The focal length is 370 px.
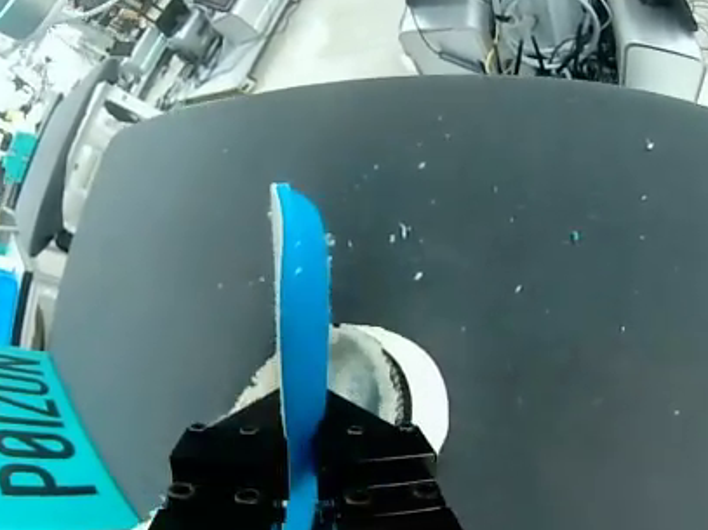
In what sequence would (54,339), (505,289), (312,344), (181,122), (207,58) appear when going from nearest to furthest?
(312,344)
(505,289)
(181,122)
(54,339)
(207,58)

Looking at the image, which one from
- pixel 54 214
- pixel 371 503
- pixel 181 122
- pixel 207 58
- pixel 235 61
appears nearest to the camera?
pixel 371 503

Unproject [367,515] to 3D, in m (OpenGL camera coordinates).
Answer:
(0.005, -0.052, -0.063)

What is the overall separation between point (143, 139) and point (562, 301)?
482mm

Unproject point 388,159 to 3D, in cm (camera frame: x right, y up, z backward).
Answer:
(2.1, 5.9, -20.1)

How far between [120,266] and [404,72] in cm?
112.2

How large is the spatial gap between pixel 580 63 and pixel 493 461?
978mm

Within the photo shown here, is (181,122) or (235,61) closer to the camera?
(181,122)

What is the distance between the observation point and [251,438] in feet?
0.267

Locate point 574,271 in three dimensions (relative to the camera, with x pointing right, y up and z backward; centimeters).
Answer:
(9.7, -0.3, -13.9)

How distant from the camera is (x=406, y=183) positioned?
0.192m

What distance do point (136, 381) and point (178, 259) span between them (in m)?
0.121

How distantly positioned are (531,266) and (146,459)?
320 millimetres

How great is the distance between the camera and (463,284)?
0.164 m

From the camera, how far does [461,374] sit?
154 mm

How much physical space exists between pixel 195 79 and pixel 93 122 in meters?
1.091

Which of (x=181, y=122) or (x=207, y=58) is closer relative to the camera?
(x=181, y=122)

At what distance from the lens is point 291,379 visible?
87 mm

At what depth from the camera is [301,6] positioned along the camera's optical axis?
1584mm

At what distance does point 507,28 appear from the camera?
673 millimetres

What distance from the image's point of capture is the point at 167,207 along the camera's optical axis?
31.6cm

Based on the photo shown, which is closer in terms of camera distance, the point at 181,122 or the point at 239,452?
the point at 239,452

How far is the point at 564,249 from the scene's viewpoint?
0.471 ft
